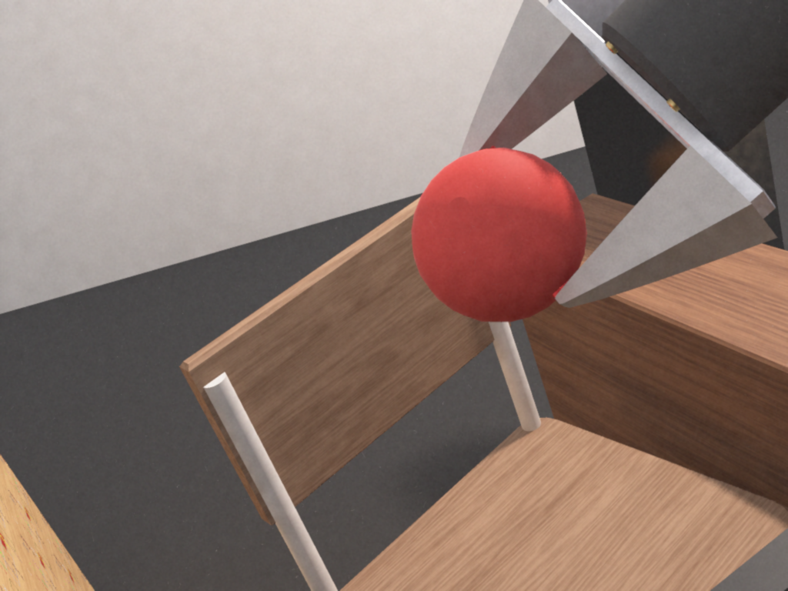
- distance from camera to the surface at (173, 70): 3.22 m
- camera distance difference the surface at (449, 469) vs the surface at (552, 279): 1.72 m
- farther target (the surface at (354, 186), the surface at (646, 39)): The surface at (354, 186)
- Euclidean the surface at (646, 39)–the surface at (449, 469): 1.80 m
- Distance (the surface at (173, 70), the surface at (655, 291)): 2.40 m
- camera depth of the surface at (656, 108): 0.32 m
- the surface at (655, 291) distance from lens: 1.23 m
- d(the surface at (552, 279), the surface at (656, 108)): 0.07 m
